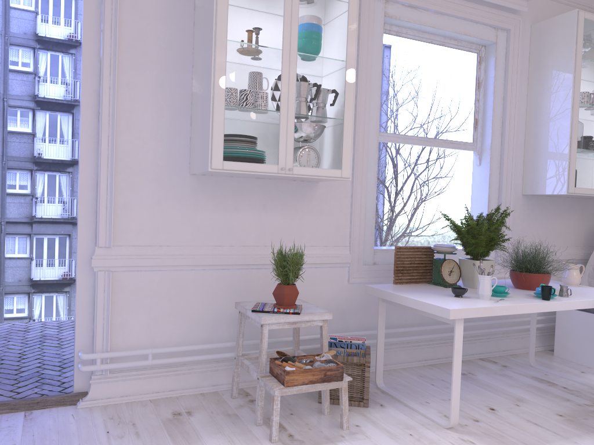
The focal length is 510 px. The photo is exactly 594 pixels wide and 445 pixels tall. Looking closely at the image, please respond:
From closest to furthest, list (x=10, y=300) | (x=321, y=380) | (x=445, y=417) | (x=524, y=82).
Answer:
(x=321, y=380) < (x=445, y=417) < (x=524, y=82) < (x=10, y=300)

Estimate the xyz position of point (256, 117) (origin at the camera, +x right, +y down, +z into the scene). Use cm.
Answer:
(-21, -54, 263)

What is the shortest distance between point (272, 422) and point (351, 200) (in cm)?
153

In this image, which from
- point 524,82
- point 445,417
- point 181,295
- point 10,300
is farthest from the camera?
point 10,300

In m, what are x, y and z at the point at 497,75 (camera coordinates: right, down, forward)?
(1.52, -1.12, 3.90)

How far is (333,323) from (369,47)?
182cm

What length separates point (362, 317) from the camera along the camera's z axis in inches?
135

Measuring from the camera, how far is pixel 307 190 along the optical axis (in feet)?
10.5

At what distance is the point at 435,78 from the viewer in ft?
12.4

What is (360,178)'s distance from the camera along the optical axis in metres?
3.37

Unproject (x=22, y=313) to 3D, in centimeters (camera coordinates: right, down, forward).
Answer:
(-296, 98, 554)

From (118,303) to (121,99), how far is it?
1086 millimetres

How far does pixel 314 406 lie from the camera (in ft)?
9.11

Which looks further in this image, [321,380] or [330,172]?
[330,172]

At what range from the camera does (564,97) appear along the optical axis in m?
3.70

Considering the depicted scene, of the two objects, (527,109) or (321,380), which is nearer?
(321,380)

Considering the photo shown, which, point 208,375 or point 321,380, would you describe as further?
point 208,375

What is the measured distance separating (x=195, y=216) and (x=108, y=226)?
472mm

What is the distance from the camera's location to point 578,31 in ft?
11.9

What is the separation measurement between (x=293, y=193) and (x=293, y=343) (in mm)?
899

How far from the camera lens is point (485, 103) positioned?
3963 mm

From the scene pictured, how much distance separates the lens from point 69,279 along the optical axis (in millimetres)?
5727

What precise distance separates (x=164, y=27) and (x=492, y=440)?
2692mm
